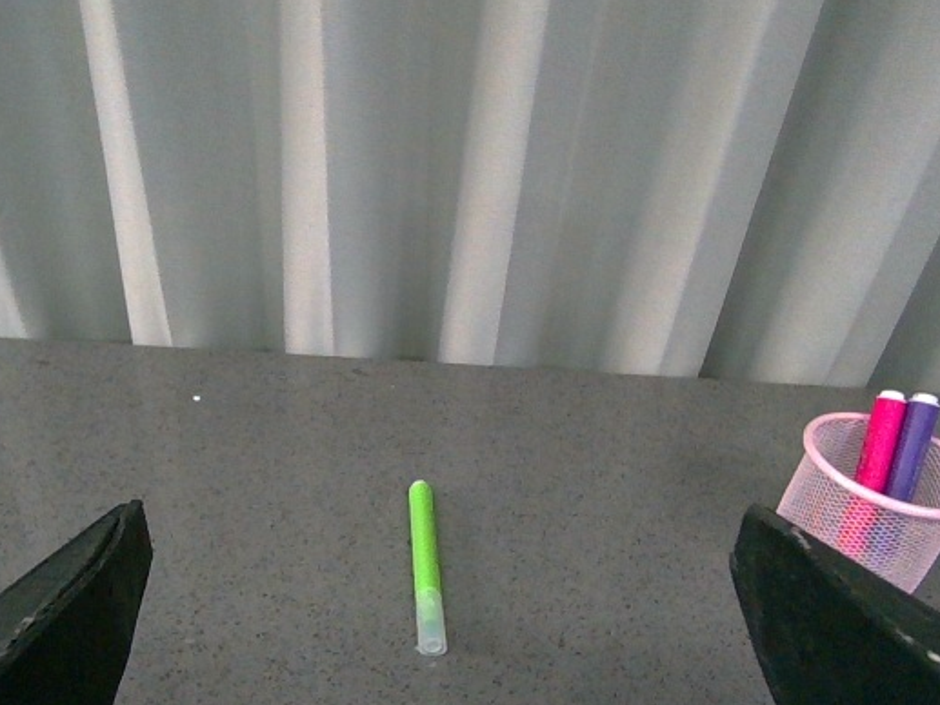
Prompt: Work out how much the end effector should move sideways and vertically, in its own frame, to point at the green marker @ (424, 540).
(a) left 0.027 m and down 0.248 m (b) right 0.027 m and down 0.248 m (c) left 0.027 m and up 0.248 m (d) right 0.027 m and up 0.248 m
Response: b

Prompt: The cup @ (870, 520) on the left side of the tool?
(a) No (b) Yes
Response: a

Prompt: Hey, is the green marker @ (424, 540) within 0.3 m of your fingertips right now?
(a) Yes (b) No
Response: b

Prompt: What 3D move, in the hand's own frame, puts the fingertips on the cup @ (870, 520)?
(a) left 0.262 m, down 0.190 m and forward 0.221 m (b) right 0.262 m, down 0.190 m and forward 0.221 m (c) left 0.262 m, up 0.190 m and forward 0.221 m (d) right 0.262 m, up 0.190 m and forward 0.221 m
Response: b

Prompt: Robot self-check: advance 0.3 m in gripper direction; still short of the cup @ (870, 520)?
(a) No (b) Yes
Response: a

